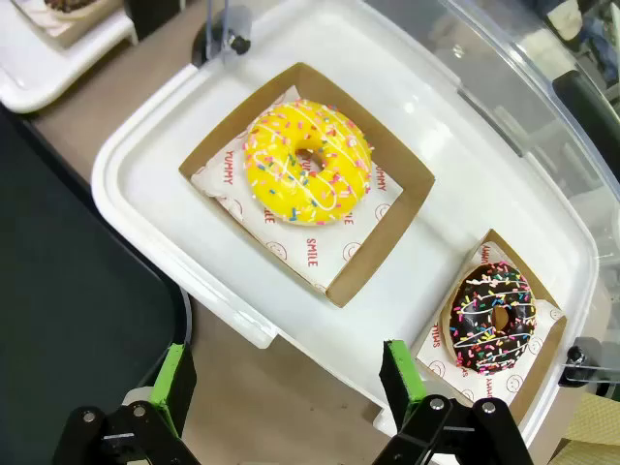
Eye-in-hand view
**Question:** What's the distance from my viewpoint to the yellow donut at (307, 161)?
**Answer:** 24.9 cm

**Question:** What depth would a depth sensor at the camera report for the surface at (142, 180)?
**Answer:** 23.0 cm

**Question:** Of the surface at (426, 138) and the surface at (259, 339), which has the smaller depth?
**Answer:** The surface at (259, 339)

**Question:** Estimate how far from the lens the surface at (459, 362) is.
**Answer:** 24.7 cm

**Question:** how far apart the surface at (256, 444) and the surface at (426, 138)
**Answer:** 29.8 cm

